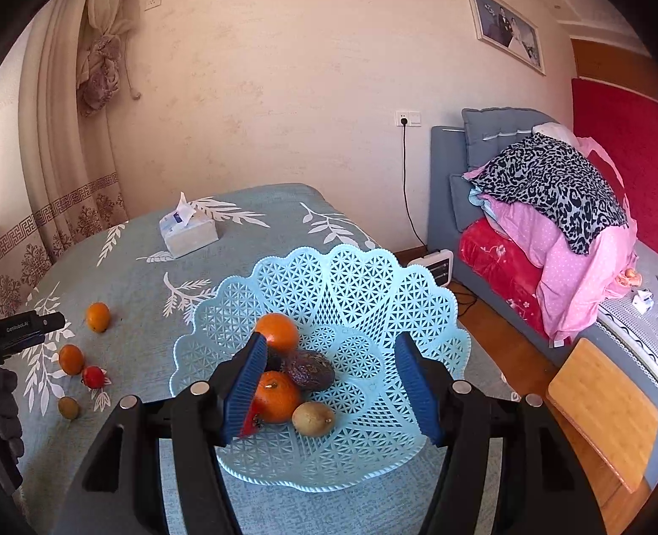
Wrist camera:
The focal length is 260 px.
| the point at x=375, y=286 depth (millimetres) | 243 |
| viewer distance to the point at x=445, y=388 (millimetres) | 74 |
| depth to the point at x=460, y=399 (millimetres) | 67 |
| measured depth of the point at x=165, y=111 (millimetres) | 854 |
